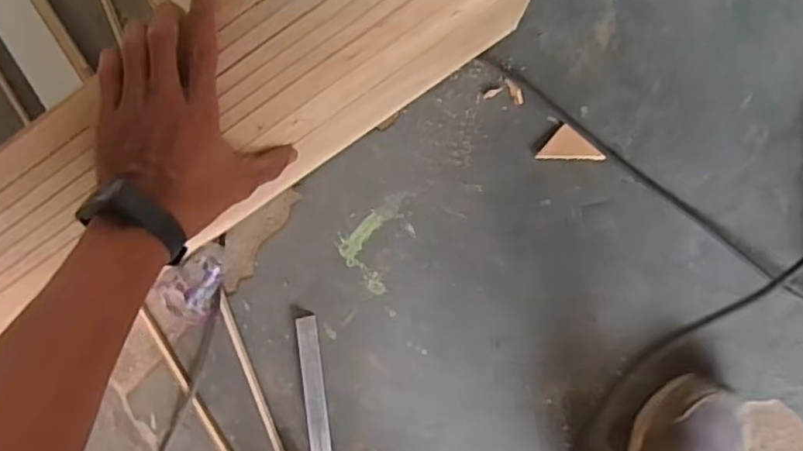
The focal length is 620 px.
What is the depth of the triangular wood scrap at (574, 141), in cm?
73.8
